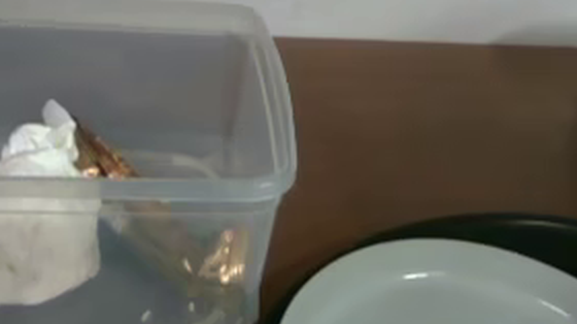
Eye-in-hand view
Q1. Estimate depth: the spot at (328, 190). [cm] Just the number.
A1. 43.4

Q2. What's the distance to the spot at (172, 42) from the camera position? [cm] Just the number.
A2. 40.0

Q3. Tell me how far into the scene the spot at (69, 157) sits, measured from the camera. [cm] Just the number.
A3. 34.3

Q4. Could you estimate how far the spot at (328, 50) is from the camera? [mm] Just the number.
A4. 623

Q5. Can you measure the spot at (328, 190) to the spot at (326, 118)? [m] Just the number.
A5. 0.097

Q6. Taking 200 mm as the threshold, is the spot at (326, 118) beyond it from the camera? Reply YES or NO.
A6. YES

